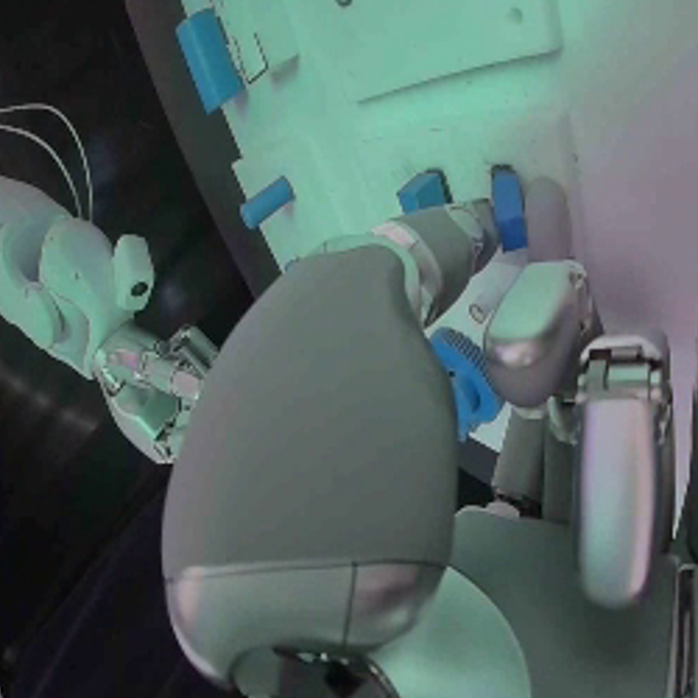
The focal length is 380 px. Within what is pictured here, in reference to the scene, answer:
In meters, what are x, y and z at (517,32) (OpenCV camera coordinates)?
(0.046, -0.077, 0.090)

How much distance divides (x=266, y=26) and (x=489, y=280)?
164mm

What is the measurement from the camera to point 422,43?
0.119 m

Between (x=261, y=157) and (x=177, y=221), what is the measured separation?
0.990 metres

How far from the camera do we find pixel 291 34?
187 millimetres

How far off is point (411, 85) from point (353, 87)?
0.128 feet

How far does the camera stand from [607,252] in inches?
4.45

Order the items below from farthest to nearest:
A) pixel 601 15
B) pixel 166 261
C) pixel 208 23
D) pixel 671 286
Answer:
pixel 166 261
pixel 208 23
pixel 671 286
pixel 601 15

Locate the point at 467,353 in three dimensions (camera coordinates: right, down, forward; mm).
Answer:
(68, 2, 214)

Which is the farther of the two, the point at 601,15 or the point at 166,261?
the point at 166,261

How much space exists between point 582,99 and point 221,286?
127.4 centimetres

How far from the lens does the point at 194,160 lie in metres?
0.559

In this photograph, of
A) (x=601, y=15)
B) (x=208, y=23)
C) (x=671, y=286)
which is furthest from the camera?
(x=208, y=23)

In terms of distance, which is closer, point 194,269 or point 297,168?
point 297,168

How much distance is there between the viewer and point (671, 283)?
98 mm

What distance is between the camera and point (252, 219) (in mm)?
263

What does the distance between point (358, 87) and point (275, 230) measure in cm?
19.8

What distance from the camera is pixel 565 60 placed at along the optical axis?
88 millimetres

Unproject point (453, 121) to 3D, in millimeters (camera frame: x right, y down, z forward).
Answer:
(37, -70, 130)

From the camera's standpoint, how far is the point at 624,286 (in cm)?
11.5

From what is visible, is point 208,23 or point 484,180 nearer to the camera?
point 484,180

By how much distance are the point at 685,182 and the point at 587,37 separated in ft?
0.157

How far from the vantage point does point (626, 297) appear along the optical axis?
0.381 feet
